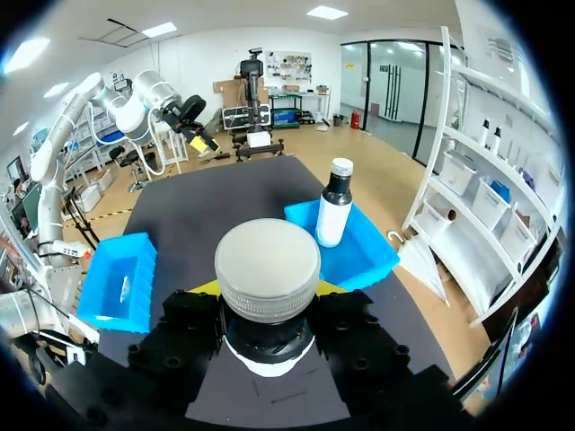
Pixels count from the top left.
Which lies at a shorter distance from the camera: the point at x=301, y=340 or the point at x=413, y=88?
The nearer one is the point at x=301, y=340.
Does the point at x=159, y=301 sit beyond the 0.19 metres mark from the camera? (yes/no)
yes
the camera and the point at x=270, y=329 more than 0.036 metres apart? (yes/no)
yes
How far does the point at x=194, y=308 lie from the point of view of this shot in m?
0.072 metres or so.
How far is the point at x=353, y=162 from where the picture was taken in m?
It's about 2.517 metres away.
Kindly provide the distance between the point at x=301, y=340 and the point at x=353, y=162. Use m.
Roughly 2.767 metres.
